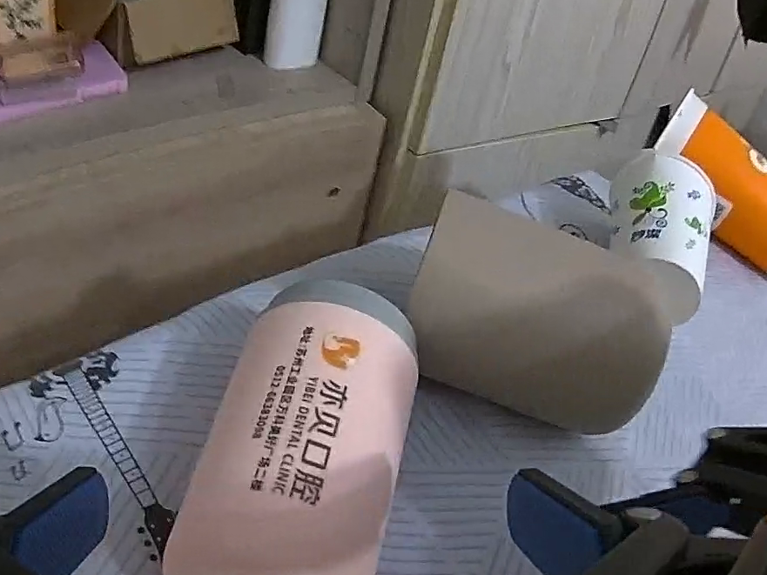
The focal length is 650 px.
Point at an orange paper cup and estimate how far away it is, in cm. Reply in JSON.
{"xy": [747, 187], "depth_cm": 35.0}
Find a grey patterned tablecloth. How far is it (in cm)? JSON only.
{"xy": [468, 474], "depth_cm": 24.2}
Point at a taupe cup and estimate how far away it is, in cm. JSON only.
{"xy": [547, 348], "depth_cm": 22.5}
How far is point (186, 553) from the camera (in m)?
0.16
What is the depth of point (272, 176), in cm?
58.8
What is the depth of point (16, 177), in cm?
46.4
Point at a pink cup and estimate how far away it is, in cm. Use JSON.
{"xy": [303, 474], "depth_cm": 16.8}
